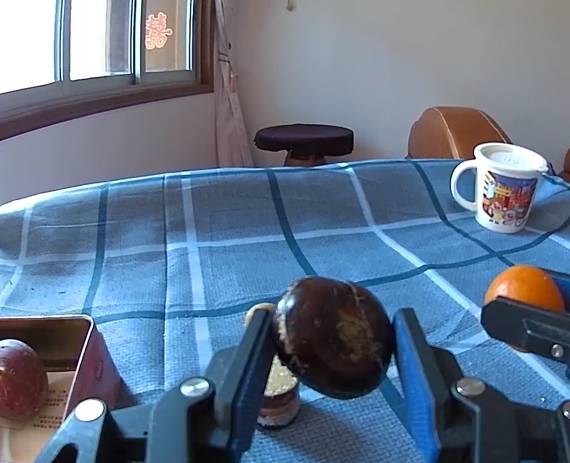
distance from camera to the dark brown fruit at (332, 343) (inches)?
4.0 in, roughly.

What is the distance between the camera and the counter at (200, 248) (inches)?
14.4 in from the camera.

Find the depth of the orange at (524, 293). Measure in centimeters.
Maybe 12.6 cm.

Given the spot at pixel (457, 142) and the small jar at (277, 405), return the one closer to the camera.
The small jar at (277, 405) is closer to the camera.

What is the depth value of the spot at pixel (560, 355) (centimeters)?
9.5 cm or so.

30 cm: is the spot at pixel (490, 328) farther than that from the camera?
nope

